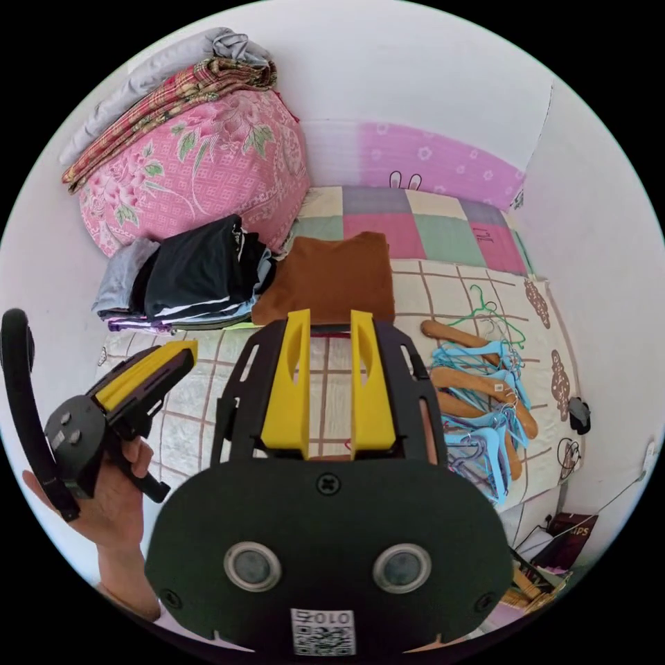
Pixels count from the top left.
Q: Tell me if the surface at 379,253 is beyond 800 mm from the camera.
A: No.
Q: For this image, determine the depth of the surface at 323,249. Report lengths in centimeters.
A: 42.4 cm.
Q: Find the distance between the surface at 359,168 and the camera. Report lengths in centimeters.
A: 70.8 cm.
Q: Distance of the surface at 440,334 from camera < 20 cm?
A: No.
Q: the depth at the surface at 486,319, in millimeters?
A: 497 mm.
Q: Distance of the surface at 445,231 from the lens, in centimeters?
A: 66.1 cm.
